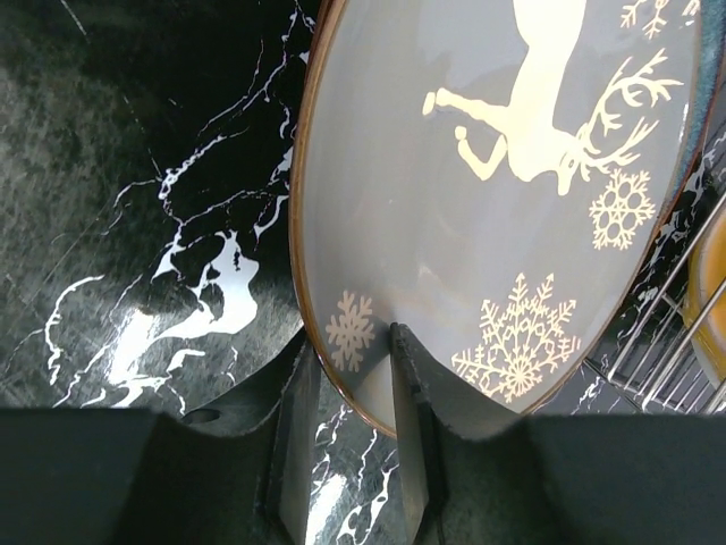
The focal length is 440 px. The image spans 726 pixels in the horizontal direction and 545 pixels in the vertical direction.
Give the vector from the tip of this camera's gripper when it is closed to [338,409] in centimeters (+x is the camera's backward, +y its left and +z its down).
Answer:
(-6.1, 1.0, 4.4)

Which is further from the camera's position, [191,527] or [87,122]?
[87,122]

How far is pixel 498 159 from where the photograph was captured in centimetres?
16.3

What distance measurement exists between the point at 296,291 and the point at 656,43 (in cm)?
17.7

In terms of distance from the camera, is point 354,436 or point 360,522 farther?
point 360,522

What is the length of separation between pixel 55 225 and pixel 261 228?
2.39 inches

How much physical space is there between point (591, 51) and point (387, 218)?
0.108m

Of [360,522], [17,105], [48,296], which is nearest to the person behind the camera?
[17,105]

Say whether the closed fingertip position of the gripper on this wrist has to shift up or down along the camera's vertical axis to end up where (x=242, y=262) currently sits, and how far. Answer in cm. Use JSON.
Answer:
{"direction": "up", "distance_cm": 2.4}

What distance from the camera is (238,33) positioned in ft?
0.423

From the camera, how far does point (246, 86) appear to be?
136 millimetres

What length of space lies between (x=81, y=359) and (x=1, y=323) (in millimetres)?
24

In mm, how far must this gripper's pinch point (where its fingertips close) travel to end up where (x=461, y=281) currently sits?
51

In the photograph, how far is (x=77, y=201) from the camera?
4.96 inches

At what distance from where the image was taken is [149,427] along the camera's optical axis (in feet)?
0.110

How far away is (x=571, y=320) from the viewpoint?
0.707 ft

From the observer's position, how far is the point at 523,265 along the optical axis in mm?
192

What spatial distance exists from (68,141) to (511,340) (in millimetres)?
182

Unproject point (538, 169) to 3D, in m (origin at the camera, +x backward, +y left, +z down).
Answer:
(-0.176, -0.069, -0.043)

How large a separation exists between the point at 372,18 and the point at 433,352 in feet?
0.392

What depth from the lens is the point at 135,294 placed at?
0.144 metres

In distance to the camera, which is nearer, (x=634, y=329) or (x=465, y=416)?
(x=465, y=416)

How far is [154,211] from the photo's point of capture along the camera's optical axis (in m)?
0.137

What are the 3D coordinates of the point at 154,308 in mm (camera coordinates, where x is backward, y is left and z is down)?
(-149, 71, 11)

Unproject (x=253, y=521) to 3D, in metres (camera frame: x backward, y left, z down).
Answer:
(-0.060, 0.015, 0.034)

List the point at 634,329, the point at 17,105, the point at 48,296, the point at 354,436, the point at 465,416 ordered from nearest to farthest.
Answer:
1. the point at 465,416
2. the point at 17,105
3. the point at 48,296
4. the point at 354,436
5. the point at 634,329

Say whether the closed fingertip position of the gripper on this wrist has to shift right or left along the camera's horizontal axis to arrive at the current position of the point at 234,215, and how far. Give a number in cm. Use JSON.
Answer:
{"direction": "left", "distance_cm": 4.2}
